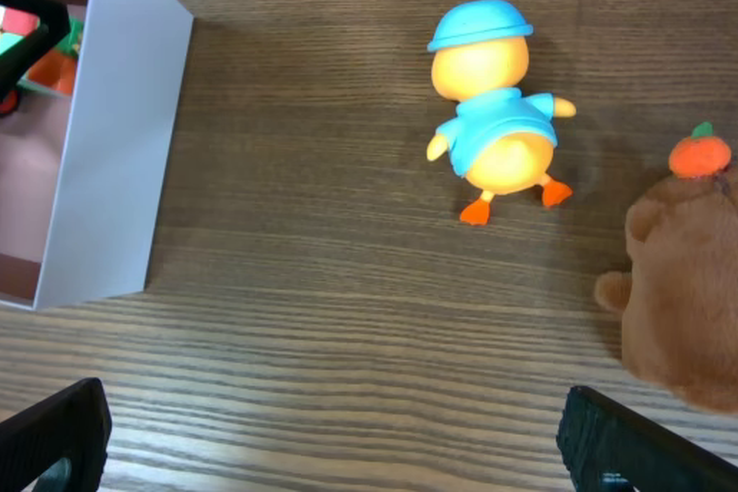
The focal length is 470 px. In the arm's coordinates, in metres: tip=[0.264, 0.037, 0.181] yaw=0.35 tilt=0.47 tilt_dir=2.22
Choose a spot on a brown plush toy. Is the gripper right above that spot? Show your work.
Brown plush toy: at (708, 300)
Going straight down, the gripper lands at: (391, 295)
Error right in the image ≈ 0.137 m
Error up in the image ≈ 0.008 m
Image right, in the arm's axes = (cos(yaw), sin(yaw)) = (cos(0.35), sin(0.35)) = (0.939, 0.343)
Image up, in the arm's axes = (-sin(yaw), cos(yaw)) = (-0.343, 0.939)
Move = error right · image right + error up · image up = 0.137 · (0.939, 0.343) + 0.008 · (-0.343, 0.939) = (0.126, 0.055) m
New position = tip + move = (0.264, 0.037) + (0.126, 0.055) = (0.390, 0.092) m
Length of the move = √(0.126² + 0.055²) = 0.137 m
Lined up (within 0.02 m)? 0.137 ≥ 0.02, so no
